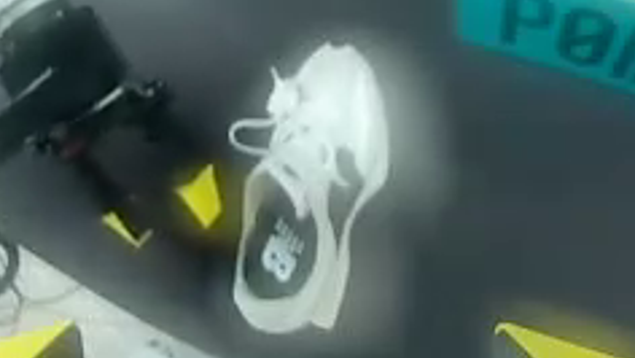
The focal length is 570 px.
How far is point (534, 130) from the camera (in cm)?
53.5
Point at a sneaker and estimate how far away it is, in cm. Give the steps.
Position in the image: (321, 168)
Edge pixels: (306, 63), (315, 324)
Span in the image = sqrt((315 - 306)^2 + (324 - 63)^2) = 261 px
Real span ≈ 25.6 cm
Distance from the camera = focal length * real span / span in the image = 570 * 25.6 / 261 = 55.9 cm
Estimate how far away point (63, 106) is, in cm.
35.8
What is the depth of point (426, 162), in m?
0.556
